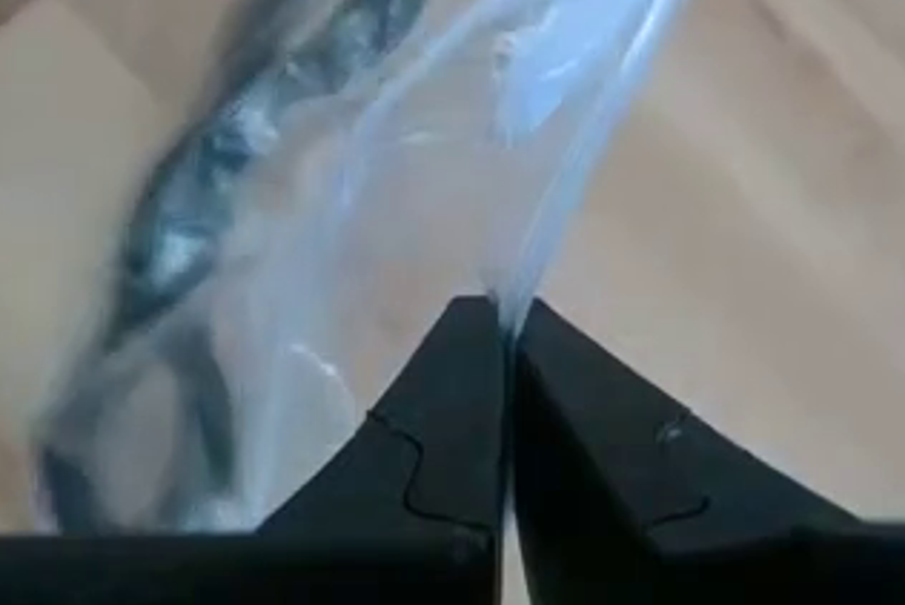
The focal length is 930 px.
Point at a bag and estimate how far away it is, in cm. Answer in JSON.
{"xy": [459, 10], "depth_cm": 23.2}
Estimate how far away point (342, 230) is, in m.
0.22
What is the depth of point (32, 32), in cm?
21.4
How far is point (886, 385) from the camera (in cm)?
22.6
